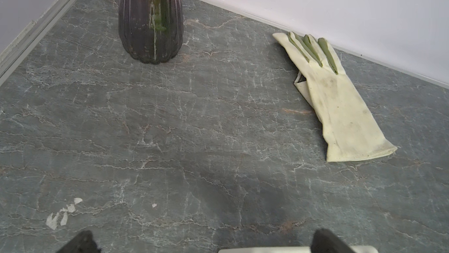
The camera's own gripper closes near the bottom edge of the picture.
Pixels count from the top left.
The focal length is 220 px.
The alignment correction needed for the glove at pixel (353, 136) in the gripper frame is 25.2 centimeters to the right and 10.1 centimeters down.
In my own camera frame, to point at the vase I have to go up.
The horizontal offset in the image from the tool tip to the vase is 6.7 centimeters to the left.
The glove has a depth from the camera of 36.3 centimeters.
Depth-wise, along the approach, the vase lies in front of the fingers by 26.8 centimeters.
